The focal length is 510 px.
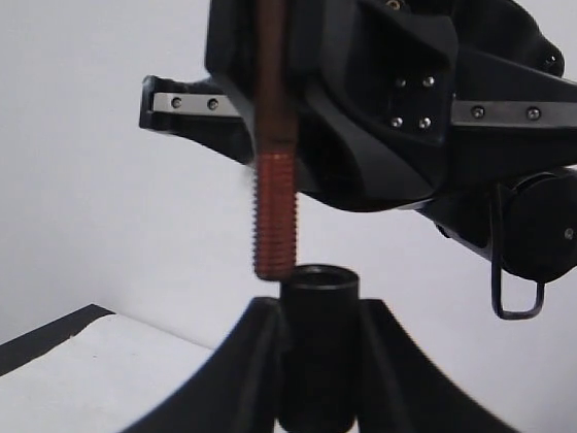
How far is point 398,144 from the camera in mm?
132

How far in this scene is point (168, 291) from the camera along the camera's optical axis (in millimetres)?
813

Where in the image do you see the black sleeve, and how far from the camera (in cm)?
(320, 354), 10.0 cm

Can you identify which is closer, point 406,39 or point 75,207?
point 406,39

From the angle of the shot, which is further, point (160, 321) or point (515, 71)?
point (160, 321)

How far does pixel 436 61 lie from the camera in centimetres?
14.1

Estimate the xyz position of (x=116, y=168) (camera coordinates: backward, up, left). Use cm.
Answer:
(-78.5, 7.4, 26.1)

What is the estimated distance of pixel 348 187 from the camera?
15.5cm

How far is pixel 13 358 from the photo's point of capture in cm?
68.6

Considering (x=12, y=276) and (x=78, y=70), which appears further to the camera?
(x=12, y=276)

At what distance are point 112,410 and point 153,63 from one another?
0.458 metres

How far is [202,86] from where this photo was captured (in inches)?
7.19

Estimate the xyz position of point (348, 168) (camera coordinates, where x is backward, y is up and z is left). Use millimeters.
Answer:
(-149, 14, -18)

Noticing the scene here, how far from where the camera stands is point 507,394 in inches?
27.13

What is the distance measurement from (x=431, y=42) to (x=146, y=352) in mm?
721

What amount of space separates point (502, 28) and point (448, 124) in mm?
88

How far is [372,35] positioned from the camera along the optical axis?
0.410 ft

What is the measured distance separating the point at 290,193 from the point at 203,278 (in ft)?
2.315
